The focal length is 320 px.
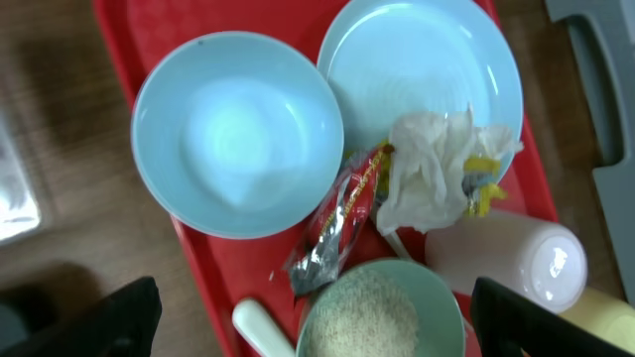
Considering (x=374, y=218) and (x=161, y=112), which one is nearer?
(x=161, y=112)

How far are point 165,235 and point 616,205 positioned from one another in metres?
0.41

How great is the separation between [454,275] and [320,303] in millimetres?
100

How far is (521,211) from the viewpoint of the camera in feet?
0.97

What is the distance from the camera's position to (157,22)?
21.5cm

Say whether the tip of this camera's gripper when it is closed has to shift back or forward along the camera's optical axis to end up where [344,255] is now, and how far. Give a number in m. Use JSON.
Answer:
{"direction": "forward", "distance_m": 0.093}

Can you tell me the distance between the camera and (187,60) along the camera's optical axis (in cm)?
18.1

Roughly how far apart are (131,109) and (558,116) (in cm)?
36.9

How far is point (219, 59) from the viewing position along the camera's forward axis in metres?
0.19

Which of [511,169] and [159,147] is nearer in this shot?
[159,147]

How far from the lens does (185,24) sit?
0.22m

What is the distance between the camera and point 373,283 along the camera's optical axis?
0.24m

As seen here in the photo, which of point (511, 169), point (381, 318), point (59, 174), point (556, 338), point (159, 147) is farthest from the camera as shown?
point (511, 169)

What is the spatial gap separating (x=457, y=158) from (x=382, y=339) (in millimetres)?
145

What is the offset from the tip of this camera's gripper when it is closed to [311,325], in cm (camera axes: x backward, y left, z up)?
(-13.0, 0.4, -6.9)

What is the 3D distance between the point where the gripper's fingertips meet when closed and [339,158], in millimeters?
118

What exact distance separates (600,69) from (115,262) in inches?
17.15

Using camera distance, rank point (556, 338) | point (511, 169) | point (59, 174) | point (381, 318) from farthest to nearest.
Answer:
point (511, 169) > point (381, 318) > point (59, 174) > point (556, 338)

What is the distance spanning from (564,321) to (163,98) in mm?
193

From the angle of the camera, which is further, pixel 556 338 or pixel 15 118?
pixel 15 118

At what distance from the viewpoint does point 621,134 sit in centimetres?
29.7

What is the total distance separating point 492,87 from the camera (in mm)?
278

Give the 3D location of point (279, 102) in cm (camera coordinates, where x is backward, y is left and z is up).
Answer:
(-22.1, 2.7, 5.3)

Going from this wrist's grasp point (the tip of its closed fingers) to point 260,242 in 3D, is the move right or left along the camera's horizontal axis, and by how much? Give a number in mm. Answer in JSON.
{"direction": "left", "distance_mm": 40}

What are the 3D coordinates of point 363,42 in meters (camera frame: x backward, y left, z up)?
(-0.251, -0.035, 0.107)

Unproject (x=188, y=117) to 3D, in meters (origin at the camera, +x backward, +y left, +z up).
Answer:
(-0.201, 0.082, 0.039)

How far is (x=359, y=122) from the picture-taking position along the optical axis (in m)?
0.25
